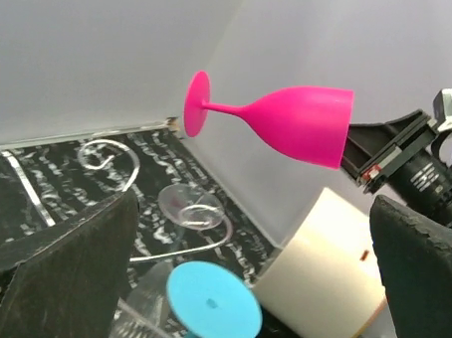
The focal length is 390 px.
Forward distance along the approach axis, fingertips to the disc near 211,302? 16 millimetres
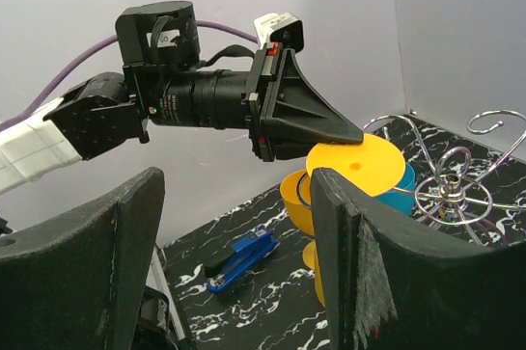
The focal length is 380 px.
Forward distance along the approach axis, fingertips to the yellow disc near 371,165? 81 millimetres
